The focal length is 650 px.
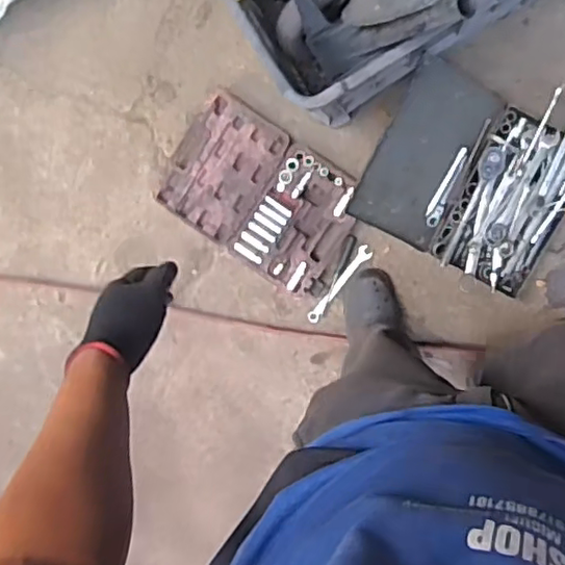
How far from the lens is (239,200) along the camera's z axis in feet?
4.637

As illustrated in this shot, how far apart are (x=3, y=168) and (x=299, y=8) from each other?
0.846m

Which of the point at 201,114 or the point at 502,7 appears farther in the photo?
the point at 201,114

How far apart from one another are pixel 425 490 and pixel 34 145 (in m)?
1.345

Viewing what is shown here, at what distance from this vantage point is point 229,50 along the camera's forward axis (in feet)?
4.676

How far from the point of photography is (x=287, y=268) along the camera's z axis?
1416mm

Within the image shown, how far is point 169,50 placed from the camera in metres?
1.428

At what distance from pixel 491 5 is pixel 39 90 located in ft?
3.310

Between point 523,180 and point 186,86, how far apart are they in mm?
746

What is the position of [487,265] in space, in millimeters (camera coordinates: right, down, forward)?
(415, -34, 1283)

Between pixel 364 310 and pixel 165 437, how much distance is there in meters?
0.551

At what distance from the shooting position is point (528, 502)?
36.0 centimetres

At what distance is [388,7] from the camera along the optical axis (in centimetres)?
94.8

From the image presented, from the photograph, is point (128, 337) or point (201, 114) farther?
point (201, 114)

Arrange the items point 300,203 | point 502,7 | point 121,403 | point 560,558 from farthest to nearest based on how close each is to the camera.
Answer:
point 300,203
point 502,7
point 121,403
point 560,558

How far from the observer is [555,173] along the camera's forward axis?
123.0cm

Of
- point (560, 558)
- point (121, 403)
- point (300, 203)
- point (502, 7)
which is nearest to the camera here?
point (560, 558)

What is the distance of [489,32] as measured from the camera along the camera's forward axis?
1.289 meters

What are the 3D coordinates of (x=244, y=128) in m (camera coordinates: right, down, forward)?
(-0.079, -0.329, 1.401)

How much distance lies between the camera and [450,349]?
1.394m

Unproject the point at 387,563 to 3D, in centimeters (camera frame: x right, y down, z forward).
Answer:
(4.9, 13.0, 29.8)

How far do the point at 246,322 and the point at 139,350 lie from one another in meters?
0.878
